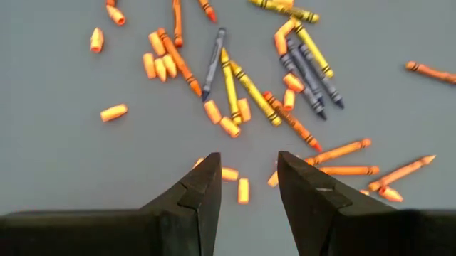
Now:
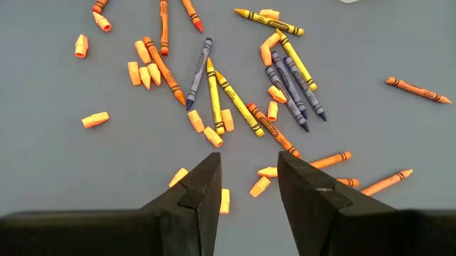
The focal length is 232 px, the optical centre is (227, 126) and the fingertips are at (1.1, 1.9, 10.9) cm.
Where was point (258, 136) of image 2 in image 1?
[275, 125]
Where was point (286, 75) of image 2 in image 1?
[302, 63]
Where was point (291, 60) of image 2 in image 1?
[306, 48]
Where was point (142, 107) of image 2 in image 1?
[159, 99]
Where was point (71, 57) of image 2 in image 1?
[86, 51]
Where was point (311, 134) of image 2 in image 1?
[329, 122]
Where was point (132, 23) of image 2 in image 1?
[146, 14]
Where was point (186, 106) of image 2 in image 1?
[202, 97]
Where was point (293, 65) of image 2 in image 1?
[308, 53]
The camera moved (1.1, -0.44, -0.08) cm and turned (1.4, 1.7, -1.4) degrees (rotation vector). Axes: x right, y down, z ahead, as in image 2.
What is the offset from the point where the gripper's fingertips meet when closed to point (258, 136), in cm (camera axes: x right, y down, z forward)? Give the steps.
Same point in image 1: (275, 125)
Lens distortion: small
With the camera's turn undone = (275, 125) rotated by (-1.4, -1.7, 1.4) degrees = (268, 132)
Shift in x = 268 - 258 = 10 px
Pixels from centre = 268 - 227 = 41 px
Depth = (focal length * move right - pixels from centre * move ahead) / shift = (232 * 1.1 - 41 * (-0.08)) / 10 = (255.2 - (-3.28)) / 10 = 258.48 / 10 = 25.8 cm
Right of the camera = (x - centre x) * depth / focal length = (258 - 227) * 25.8 / 232 = 3.4 cm
Down from the camera = (y - centre y) * depth / focal length = (136 - 126) * 25.8 / 232 = 1.1 cm
From the fingertips = (right, down, depth) - fingertips = (3.4, 1.1, 25.8) - (1.1, 1.9, 10.9) = (2.3, -0.8, 14.9) cm
If I closed now, would that point be between the fingertips? no
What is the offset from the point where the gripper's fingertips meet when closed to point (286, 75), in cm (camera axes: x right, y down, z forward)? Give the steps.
Same point in image 1: (302, 63)
Lens distortion: small
With the camera's turn undone = (302, 63) rotated by (-1.4, -1.7, 1.4) degrees = (295, 71)
Shift in x = 295 - 286 = 9 px, too small to triangulate
Depth ≈ 28.0 cm
Right of the camera = (x - centre x) * depth / focal length = (286 - 227) * 28.0 / 232 = 7.1 cm
Down from the camera = (y - centre y) * depth / focal length = (75 - 126) * 28.0 / 232 = -6.2 cm
From the fingertips = (right, down, depth) - fingertips = (7.1, -6.2, 28.0) - (1.1, 1.9, 10.9) = (6.0, -8.1, 17.1) cm
If I closed now, would that point be between the fingertips? no
